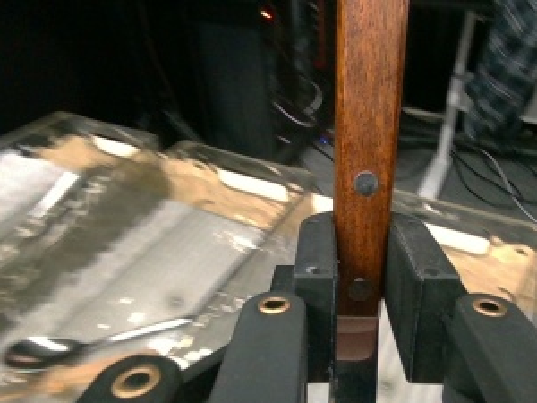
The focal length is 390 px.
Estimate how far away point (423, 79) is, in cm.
200.1
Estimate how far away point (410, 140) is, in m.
1.847
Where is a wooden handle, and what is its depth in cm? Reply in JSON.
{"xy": [371, 22], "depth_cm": 7.4}
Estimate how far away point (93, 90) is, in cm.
122.9
